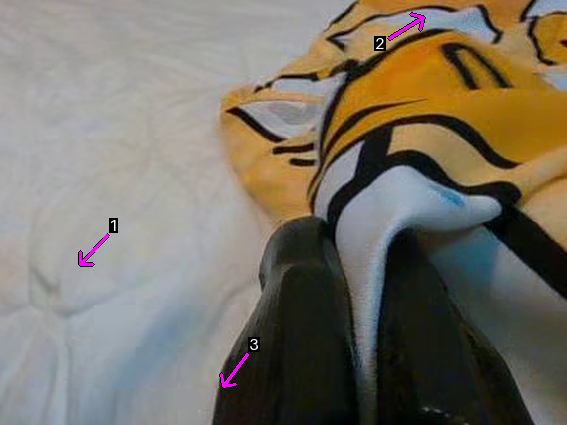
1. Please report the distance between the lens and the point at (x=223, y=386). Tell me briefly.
Relative to the camera, the point at (x=223, y=386) sits at a depth of 7.1 cm.
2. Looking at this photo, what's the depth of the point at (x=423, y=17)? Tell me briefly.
The distance from the camera to the point at (x=423, y=17) is 43.5 cm.
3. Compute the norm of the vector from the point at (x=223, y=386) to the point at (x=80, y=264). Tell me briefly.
distance from the point at (x=223, y=386) to the point at (x=80, y=264) is roughly 27.1 cm
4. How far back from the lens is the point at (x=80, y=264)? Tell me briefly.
From the viewpoint of this photo, the point at (x=80, y=264) is 31.7 cm away.
